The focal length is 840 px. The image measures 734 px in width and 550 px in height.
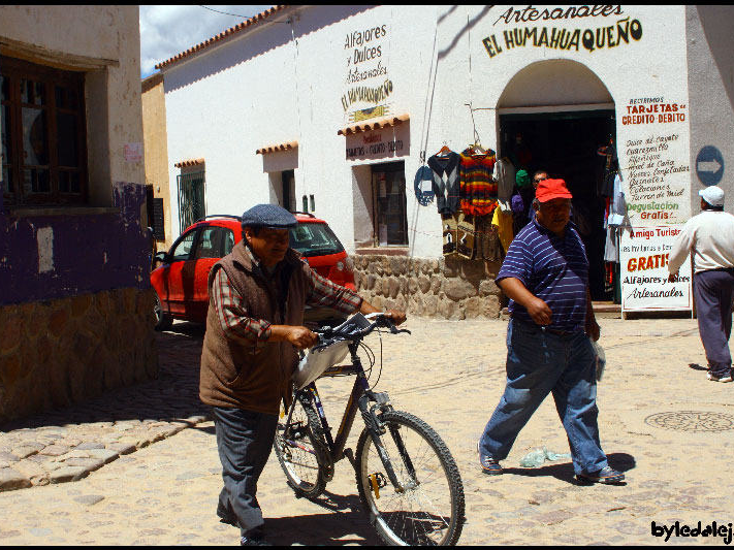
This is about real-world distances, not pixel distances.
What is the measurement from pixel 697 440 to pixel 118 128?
585cm

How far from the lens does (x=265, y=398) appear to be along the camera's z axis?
4.24m

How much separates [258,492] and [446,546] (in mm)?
1612

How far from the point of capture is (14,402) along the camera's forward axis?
6.85 meters

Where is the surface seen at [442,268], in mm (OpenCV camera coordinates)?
(1181, -97, 13238)

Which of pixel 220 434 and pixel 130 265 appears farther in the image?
pixel 130 265

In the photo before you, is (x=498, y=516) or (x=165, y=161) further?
(x=165, y=161)

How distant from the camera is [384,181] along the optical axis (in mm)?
14939

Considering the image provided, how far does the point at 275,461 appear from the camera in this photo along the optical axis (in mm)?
5890

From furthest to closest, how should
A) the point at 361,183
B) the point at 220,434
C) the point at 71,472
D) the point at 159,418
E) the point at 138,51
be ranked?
1. the point at 361,183
2. the point at 138,51
3. the point at 159,418
4. the point at 71,472
5. the point at 220,434

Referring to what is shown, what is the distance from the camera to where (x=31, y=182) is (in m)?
7.52

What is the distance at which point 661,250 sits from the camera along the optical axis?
12.0 meters

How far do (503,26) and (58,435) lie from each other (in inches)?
355

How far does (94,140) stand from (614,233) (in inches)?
296

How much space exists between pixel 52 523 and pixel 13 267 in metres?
2.91

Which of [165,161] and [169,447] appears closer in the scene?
[169,447]

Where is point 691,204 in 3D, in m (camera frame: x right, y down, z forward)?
(4.52, -0.98, 11.85)

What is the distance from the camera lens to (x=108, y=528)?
454 centimetres

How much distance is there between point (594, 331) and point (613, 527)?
133 centimetres

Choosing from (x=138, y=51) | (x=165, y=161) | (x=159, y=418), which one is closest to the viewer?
(x=159, y=418)

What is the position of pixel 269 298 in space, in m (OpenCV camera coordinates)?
(-0.49, 0.12, 4.27)

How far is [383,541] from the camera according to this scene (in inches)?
166

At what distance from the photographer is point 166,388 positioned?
824 cm
